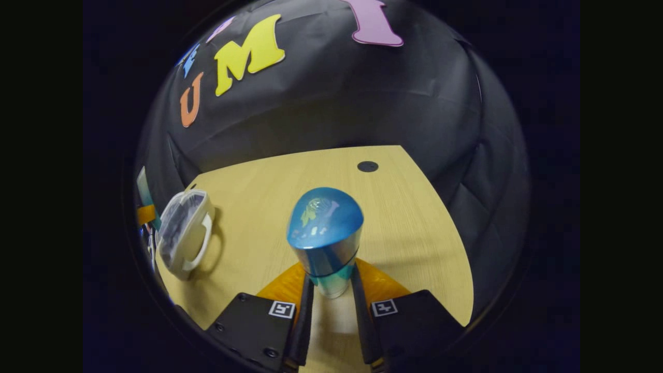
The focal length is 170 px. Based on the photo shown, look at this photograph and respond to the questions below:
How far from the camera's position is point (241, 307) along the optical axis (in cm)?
6.8

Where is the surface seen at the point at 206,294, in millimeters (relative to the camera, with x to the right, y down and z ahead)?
(-224, 191, 201)

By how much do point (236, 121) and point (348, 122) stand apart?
0.450 meters

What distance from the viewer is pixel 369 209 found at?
317mm

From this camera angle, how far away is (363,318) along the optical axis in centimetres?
7.0

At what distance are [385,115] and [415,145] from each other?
0.186 m

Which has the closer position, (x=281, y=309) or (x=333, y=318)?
(x=281, y=309)

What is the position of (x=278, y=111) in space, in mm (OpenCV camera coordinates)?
(-184, -380, 522)

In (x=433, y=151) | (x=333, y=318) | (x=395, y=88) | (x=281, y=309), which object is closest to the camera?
(x=281, y=309)

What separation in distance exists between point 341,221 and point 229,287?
27.1cm

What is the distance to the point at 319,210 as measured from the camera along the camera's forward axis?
0.080m

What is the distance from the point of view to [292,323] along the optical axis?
0.207 feet

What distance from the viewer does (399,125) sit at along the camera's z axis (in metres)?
0.525

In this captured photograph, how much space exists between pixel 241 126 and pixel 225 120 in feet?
0.276

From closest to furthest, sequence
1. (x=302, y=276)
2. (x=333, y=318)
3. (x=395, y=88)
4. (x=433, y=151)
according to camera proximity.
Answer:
(x=302, y=276)
(x=333, y=318)
(x=395, y=88)
(x=433, y=151)

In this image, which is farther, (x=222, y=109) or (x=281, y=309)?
(x=222, y=109)

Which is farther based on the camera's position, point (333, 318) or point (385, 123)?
point (385, 123)

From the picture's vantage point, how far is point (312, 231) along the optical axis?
0.244 feet

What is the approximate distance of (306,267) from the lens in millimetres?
91

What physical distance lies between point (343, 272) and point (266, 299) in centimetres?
5.2

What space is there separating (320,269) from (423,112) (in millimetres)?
664

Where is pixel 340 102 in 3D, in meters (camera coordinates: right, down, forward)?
(0.038, -0.388, 0.490)

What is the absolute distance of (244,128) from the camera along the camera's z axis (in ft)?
1.874
